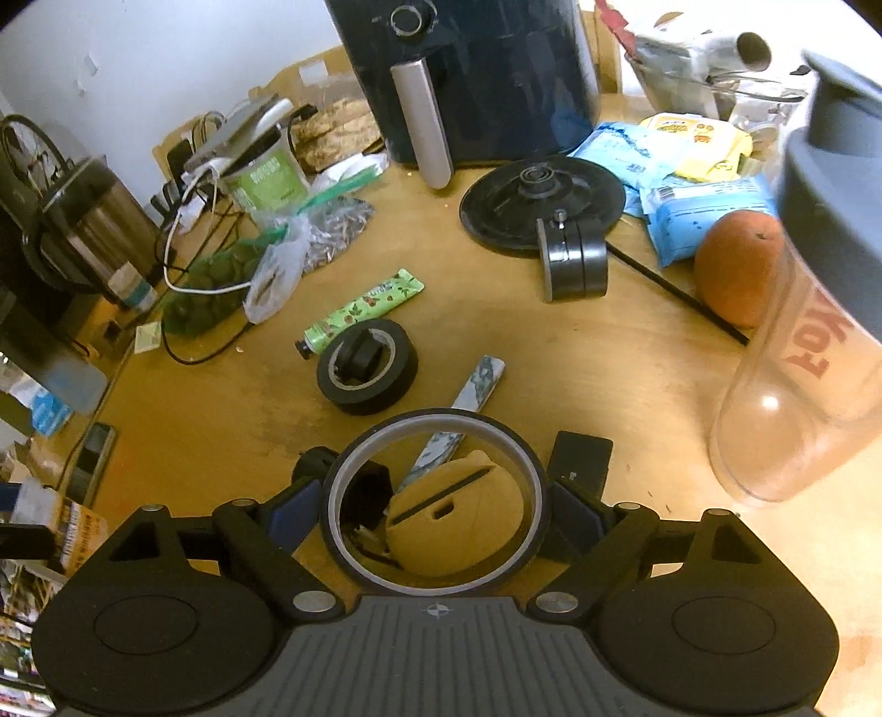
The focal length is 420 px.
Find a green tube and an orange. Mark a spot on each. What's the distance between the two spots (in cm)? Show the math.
Green tube: at (364, 312), depth ~ 31.4 cm
Orange: at (736, 265), depth ~ 19.3 cm
Gap across the image ~ 23.6 cm
Depth gap = 31.4 - 19.3 = 12.1 cm
Distance = sqrt(gap across the image**2 + depth gap**2) = sqrt(23.6**2 + 12.1**2) = 26.5 cm
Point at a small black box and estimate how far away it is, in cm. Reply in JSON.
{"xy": [582, 455], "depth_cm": 20.6}
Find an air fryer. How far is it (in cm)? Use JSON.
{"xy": [474, 72], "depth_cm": 30.9}
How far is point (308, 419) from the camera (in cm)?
29.6
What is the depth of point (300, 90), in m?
0.704
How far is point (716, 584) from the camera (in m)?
0.054
